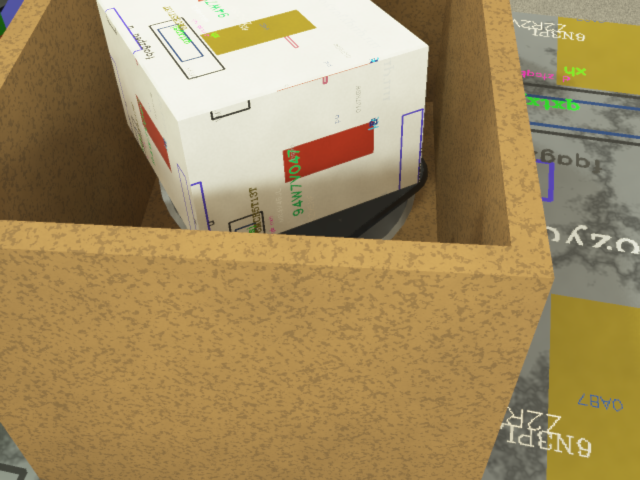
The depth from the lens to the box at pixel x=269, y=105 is 247 mm.
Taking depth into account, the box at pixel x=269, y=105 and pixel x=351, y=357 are 88 mm apart.
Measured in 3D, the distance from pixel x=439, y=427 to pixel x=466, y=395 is 26 mm.
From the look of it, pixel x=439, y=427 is 285 mm from the camera.
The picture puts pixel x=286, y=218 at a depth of 281 mm.
